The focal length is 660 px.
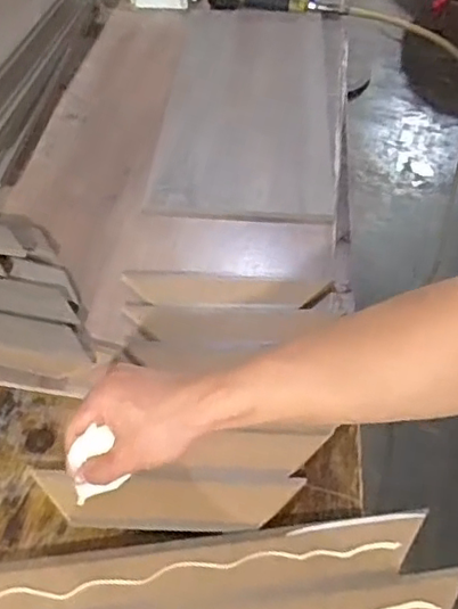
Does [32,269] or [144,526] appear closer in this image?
[144,526]

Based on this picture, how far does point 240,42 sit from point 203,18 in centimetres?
8.9

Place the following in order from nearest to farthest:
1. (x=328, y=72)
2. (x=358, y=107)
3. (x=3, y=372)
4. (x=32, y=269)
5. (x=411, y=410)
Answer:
1. (x=411, y=410)
2. (x=3, y=372)
3. (x=32, y=269)
4. (x=328, y=72)
5. (x=358, y=107)

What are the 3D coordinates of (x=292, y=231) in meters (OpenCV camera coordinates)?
(0.076, -0.090, 0.796)

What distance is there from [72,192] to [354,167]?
1613 millimetres

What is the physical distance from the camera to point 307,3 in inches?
45.63

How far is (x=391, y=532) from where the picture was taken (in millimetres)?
554

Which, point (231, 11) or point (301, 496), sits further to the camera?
point (231, 11)

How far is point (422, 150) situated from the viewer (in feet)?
7.858

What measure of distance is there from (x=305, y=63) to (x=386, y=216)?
46.05 inches

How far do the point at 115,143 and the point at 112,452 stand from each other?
50.8 cm

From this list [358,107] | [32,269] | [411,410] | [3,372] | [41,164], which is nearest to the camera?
[411,410]

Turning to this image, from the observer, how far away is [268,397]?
19.53 inches

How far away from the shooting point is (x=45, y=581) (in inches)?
20.45

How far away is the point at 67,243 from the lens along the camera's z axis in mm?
756

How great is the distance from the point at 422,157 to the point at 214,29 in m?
1.449

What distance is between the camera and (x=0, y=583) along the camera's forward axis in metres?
0.518

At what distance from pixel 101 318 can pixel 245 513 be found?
247 millimetres

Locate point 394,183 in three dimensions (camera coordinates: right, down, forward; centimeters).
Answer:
(56.9, -42.2, 226.5)

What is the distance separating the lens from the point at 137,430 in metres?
0.505

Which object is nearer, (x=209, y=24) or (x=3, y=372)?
(x=3, y=372)

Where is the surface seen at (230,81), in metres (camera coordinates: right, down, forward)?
(0.003, -0.377, 1.070)

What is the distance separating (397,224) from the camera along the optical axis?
222.3 cm
